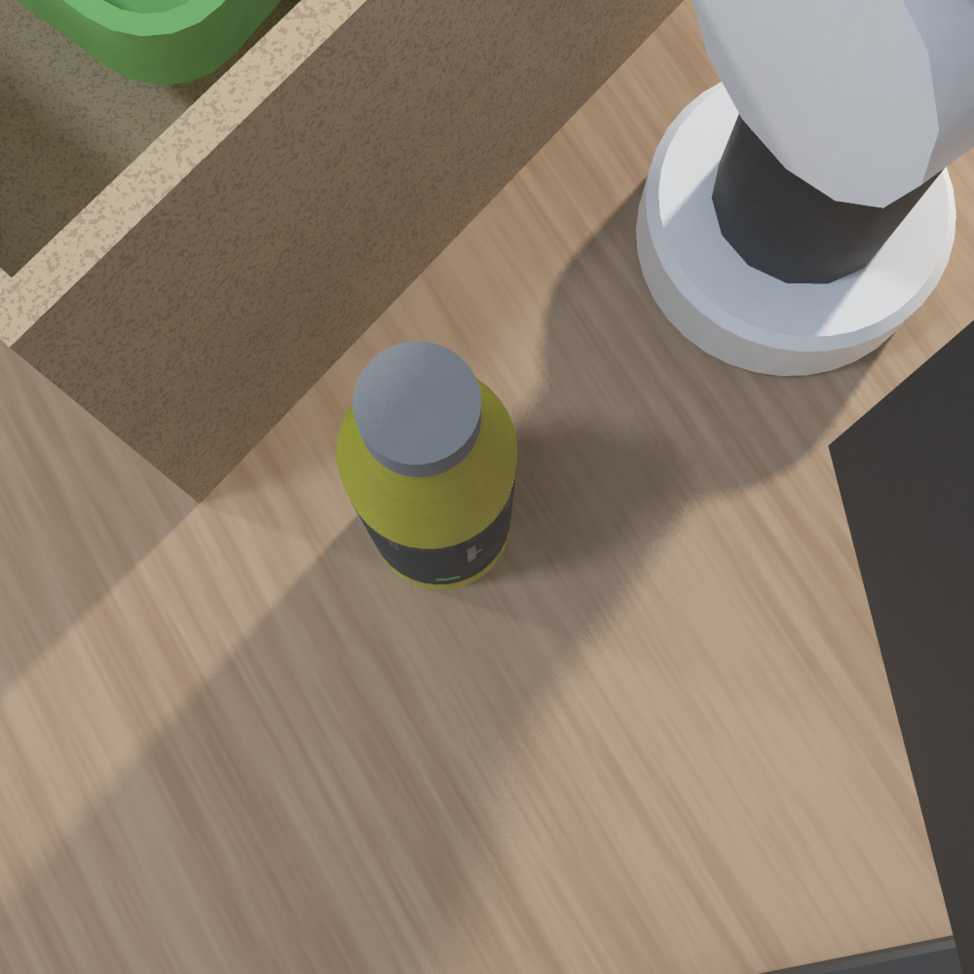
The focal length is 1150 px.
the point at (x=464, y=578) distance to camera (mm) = 391
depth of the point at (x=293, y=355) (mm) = 389
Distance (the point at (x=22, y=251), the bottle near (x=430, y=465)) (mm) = 248
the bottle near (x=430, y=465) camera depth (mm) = 267
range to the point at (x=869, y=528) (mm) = 273
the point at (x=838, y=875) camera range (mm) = 389
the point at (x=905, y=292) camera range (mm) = 397
